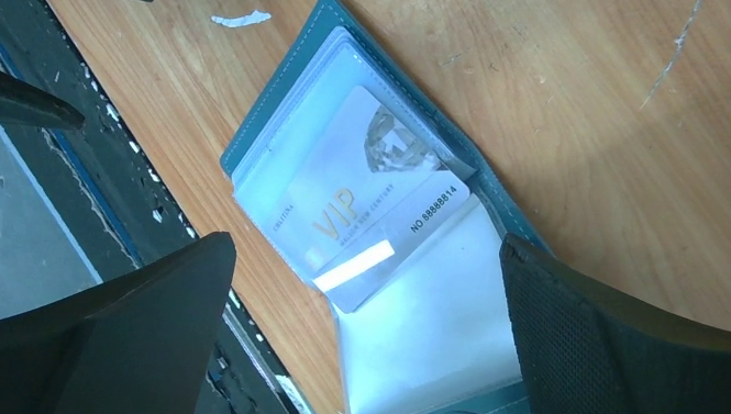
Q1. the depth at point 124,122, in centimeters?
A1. 26.4 cm.

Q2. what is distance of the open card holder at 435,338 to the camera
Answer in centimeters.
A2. 17.4 cm.

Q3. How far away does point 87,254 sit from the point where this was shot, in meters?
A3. 0.337 m.

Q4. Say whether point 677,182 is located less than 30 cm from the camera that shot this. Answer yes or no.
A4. Yes.

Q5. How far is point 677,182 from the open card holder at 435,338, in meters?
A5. 0.094 m.

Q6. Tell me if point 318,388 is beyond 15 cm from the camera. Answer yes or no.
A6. Yes.

